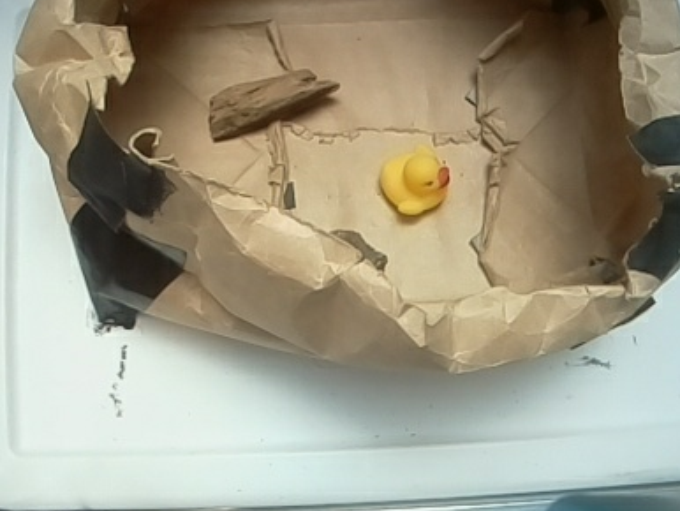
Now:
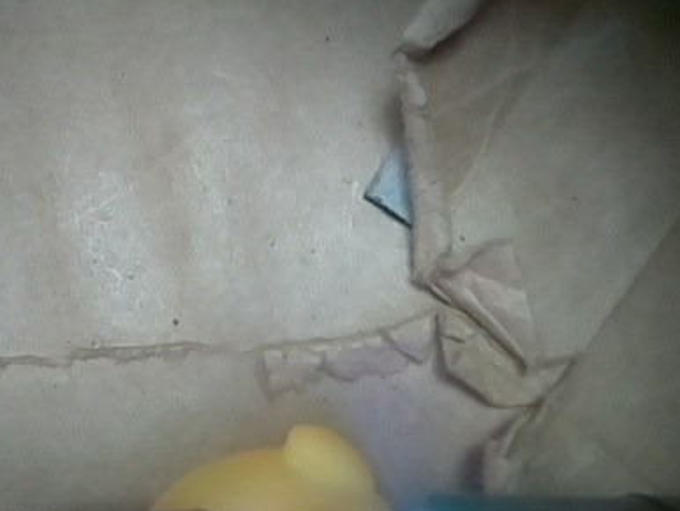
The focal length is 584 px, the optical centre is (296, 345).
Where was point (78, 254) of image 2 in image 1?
[389, 104]
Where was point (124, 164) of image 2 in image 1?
[403, 83]
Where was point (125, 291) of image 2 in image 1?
[400, 114]
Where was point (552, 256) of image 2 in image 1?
[513, 116]
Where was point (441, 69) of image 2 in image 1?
[487, 65]
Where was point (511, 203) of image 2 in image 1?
[503, 101]
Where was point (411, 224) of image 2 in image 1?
[476, 105]
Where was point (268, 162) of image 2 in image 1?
[440, 86]
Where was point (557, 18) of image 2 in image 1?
[521, 55]
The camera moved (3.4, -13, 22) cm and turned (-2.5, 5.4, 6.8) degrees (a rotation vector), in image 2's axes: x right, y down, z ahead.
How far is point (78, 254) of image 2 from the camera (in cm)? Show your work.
Match in image 1: (389, 104)
Lens distortion: small
Without the rotation = (389, 104) rotated by (2.5, -5.4, -6.8) degrees = (304, 70)
Disparity in x = 304 - 78 = 226 px
Pixels from centre = 304 - 296 = 8 px
Depth = (focal length · move right - pixels from centre · move ahead) / disparity = (584 · 3.4 - 8 · 22) / 226 = (1985.6 - 176) / 226 = 1809.6 / 226 = 8.0 cm
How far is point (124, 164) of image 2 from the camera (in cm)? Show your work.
Match in image 1: (403, 83)
Lens distortion: small
Without the rotation = (403, 83) rotated by (2.5, -5.4, -6.8) degrees = (315, 47)
Disparity in x = 315 - 124 = 191 px
Pixels from centre = 315 - 296 = 19 px
Depth = (focal length · move right - pixels from centre · move ahead) / disparity = (584 · 3.4 - 19 · 22) / 191 = (1985.6 - 418) / 191 = 1567.6 / 191 = 8.2 cm
